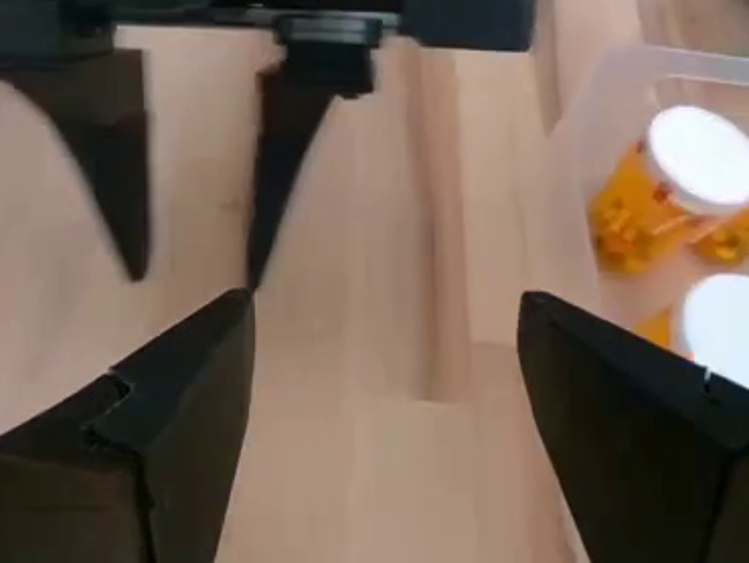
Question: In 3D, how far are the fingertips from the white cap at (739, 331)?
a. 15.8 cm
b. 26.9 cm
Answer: a

